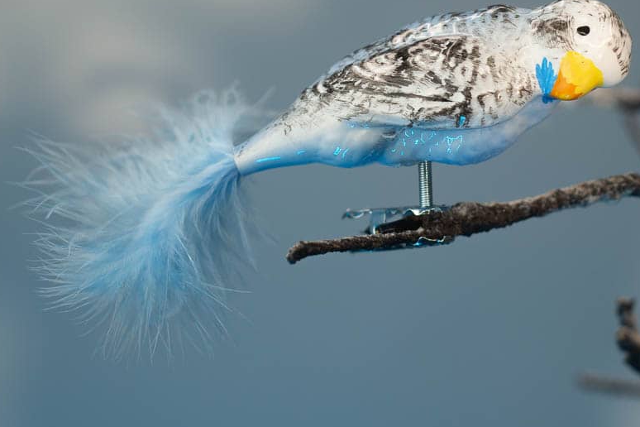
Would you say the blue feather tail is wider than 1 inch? yes
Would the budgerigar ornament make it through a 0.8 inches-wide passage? no
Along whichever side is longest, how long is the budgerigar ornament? 6 inches
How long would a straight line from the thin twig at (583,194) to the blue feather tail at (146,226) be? 4 inches
